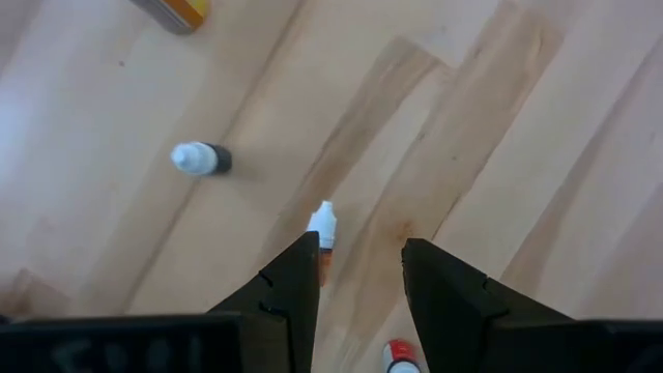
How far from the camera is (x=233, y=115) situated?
0.202 meters

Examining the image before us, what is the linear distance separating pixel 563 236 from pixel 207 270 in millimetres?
214

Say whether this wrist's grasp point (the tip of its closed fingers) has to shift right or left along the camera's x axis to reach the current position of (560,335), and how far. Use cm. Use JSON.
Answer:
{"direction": "right", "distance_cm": 2.0}

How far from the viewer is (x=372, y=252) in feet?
0.661

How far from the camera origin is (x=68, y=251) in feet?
0.695

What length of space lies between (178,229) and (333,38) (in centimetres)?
14.9

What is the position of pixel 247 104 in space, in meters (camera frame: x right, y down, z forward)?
(-0.053, -0.051, 0.201)

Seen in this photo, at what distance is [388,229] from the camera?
200mm

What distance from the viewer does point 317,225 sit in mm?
201

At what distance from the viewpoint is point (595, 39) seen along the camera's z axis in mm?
188

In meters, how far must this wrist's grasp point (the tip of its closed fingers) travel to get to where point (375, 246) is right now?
0.094

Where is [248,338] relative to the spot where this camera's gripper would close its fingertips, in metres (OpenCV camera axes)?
(-0.020, -0.002, -0.072)

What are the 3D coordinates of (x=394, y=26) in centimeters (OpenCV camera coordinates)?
(3.5, -9.5, 19.4)

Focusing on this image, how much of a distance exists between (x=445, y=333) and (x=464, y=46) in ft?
0.563

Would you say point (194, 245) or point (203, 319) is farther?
point (194, 245)

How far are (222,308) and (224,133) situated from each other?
0.160 metres

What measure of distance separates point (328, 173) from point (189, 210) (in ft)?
0.294

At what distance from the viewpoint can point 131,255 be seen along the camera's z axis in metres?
0.210

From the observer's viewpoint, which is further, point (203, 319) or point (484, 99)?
point (484, 99)

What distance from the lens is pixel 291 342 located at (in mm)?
63

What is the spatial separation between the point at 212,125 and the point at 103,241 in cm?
10.3

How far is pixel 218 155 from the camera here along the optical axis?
0.613 feet

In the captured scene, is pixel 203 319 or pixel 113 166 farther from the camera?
pixel 113 166

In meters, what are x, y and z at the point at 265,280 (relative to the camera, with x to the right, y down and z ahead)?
(-0.015, 0.019, 0.071)

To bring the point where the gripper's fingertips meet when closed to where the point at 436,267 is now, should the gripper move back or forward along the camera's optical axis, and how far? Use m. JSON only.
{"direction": "back", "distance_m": 0.030}
